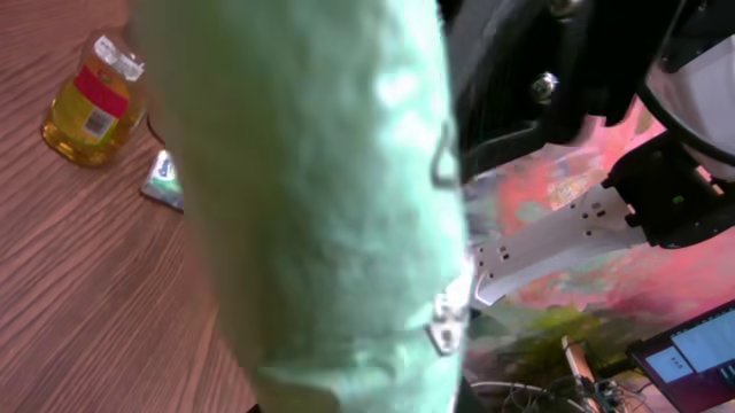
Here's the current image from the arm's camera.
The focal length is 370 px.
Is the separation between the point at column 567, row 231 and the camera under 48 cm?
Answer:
yep
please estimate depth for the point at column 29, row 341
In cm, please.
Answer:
The point at column 29, row 341 sits about 26.3 cm away.
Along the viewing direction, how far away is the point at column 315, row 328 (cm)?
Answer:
Roughly 6.1 cm.
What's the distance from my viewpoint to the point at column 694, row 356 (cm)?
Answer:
Its depth is about 119.0 cm.
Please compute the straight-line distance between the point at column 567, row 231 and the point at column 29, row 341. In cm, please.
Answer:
About 46.7 cm.
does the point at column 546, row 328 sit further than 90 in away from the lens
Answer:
nope
